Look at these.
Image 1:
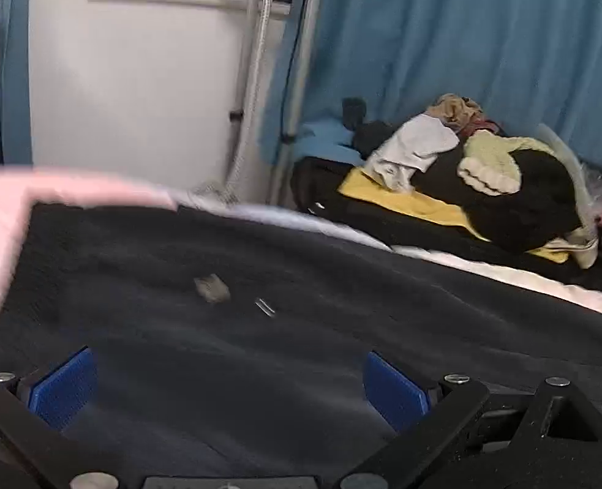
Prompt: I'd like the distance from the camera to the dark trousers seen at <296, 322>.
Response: 381 mm.

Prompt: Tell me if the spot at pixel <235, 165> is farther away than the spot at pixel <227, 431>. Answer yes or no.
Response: Yes.

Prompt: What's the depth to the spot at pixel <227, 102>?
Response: 1524 mm.

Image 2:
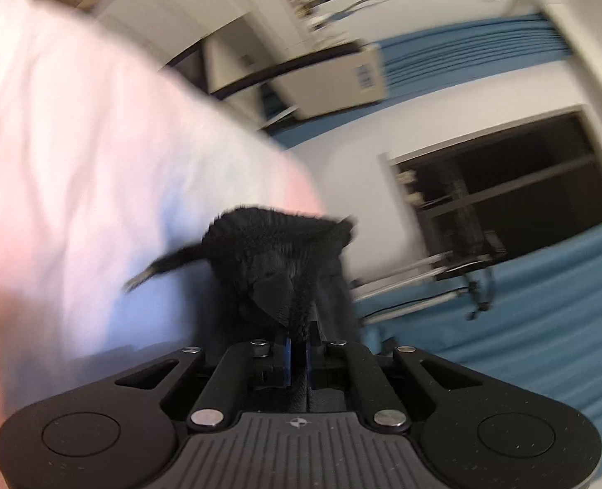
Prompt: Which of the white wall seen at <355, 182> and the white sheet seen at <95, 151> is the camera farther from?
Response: The white wall.

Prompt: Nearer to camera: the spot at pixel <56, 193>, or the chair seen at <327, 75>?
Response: The spot at pixel <56, 193>.

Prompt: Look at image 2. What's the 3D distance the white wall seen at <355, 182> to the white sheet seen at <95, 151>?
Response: 1581 mm.

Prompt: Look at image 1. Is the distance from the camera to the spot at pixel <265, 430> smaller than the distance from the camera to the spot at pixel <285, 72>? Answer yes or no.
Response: Yes.

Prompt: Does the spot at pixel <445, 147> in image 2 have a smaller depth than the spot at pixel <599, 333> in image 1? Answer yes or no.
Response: No.

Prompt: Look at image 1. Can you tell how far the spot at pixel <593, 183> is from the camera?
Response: 1392 mm.

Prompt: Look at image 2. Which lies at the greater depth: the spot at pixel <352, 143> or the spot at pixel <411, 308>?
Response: The spot at pixel <352, 143>.

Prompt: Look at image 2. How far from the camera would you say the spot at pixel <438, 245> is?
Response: 1550 mm.

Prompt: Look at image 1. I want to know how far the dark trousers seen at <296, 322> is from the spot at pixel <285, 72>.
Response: 1028 mm.

